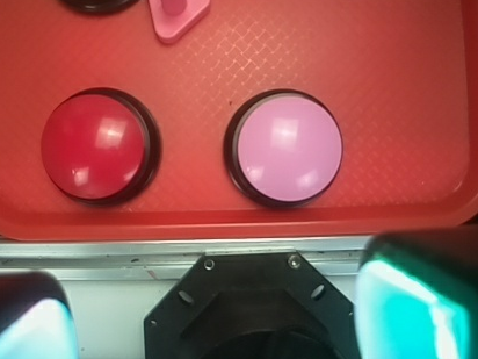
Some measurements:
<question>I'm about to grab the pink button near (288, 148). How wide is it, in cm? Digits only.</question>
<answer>7.3</answer>
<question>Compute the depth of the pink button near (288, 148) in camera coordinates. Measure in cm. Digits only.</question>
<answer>25.7</answer>
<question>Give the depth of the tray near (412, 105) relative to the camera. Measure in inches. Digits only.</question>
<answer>11.6</answer>
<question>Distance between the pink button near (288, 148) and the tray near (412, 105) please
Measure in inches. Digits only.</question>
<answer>4.6</answer>
